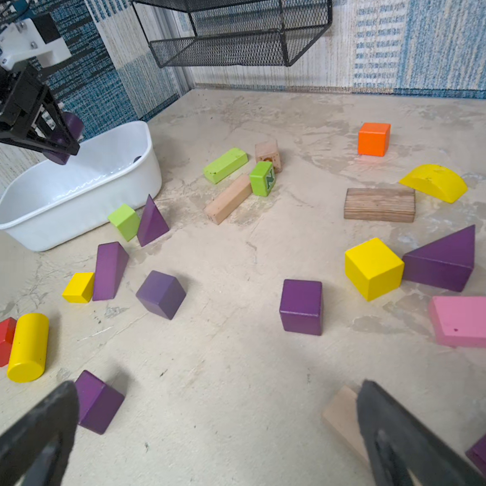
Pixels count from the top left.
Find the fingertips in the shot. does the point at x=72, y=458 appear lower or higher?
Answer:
The point at x=72, y=458 is lower in the shot.
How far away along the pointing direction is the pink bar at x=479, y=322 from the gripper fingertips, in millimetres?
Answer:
82 millimetres along the approach axis.
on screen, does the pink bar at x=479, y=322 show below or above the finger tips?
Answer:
In the picture, the pink bar at x=479, y=322 is above the finger tips.
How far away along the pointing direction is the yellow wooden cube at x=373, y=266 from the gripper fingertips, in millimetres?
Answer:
124 millimetres along the approach axis.
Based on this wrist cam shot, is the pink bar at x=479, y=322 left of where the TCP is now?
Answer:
nope
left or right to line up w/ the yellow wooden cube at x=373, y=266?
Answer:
Should be right.
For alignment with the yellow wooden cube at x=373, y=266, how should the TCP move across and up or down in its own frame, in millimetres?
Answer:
It's 117 millimetres to the right and 25 millimetres down in the gripper's frame.
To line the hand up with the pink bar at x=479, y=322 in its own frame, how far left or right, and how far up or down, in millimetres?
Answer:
The in-plane displacement from the gripper axis to the pink bar at x=479, y=322 amounts to 169 millimetres to the right and 39 millimetres down.
